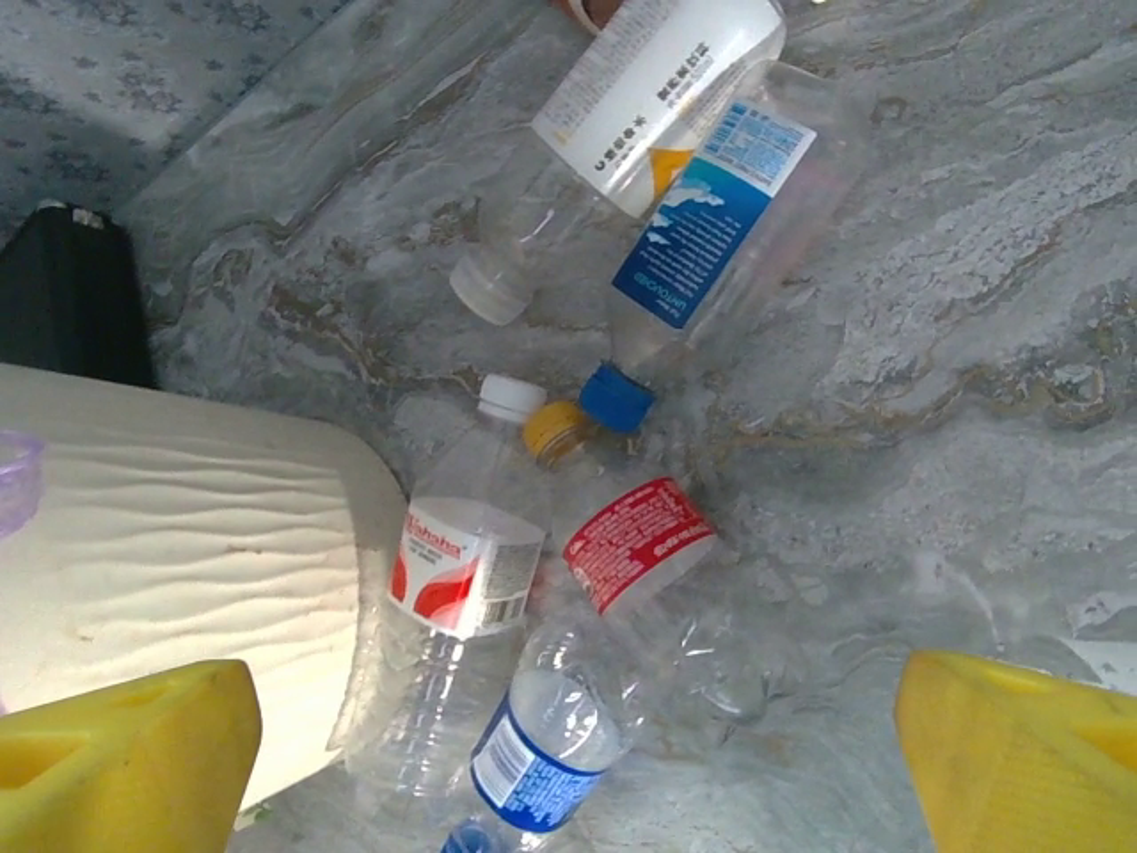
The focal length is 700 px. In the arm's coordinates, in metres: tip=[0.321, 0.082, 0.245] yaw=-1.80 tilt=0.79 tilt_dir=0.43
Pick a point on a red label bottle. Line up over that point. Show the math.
Red label bottle: pixel (649, 550)
Where the gripper would land: (866, 578)
Gap right in the picture ≈ -0.070 m
Gap up in the picture ≈ 0.014 m
Picture right, in the arm's axes = (cos(yaw), sin(yaw)) = (cos(-1.80), sin(-1.80)) = (-0.227, -0.974)
Picture up, in the arm's axes = (-sin(yaw), cos(yaw)) = (0.974, -0.227)
Move = gap right × picture right + gap up × picture up = -0.070 × (-0.227, -0.974) + 0.014 × (0.974, -0.227) = (0.030, 0.065) m
Target = tip + move = (0.321, 0.082) + (0.030, 0.065) = (0.351, 0.147) m
Distance to move = √(0.030² + 0.065²) = 0.072 m
Lined up before the move (within 0.02 m)? 0.072 ≥ 0.02, so no
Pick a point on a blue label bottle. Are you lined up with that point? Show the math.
Blue label bottle: pixel (542, 747)
Where the gripper would land: (866, 578)
Gap right in the picture ≈ -0.127 m
Gap up in the picture ≈ -0.070 m
Picture right, in the arm's axes = (cos(yaw), sin(yaw)) = (cos(-1.80), sin(-1.80)) = (-0.227, -0.974)
Picture up, in the arm's axes = (-sin(yaw), cos(yaw)) = (0.974, -0.227)
Move = gap right × picture right + gap up × picture up = -0.127 × (-0.227, -0.974) + (-0.070) × (0.974, -0.227) = (-0.039, 0.140) m
Target = tip + move = (0.321, 0.082) + (-0.039, 0.140) = (0.282, 0.222) m
Distance to move = √((-0.039)² + 0.140²) = 0.145 m
Lined up (within 0.02 m)? 0.145 ≥ 0.02, so no
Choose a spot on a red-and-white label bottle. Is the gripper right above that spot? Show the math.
Red-and-white label bottle: pixel (453, 587)
Where the gripper would land: (866, 578)
Gap right in the picture ≈ -0.167 m
Gap up in the picture ≈ -0.002 m
Picture right, in the arm's axes = (cos(yaw), sin(yaw)) = (cos(-1.80), sin(-1.80)) = (-0.227, -0.974)
Picture up, in the arm's axes = (-sin(yaw), cos(yaw)) = (0.974, -0.227)
Move = gap right × picture right + gap up × picture up = -0.167 × (-0.227, -0.974) + (-0.002) × (0.974, -0.227) = (0.036, 0.163) m
Target = tip + move = (0.321, 0.082) + (0.036, 0.163) = (0.357, 0.245) m
Distance to move = √(0.036² + 0.163²) = 0.167 m
Lined up (within 0.02 m)? 0.167 ≥ 0.02, so no
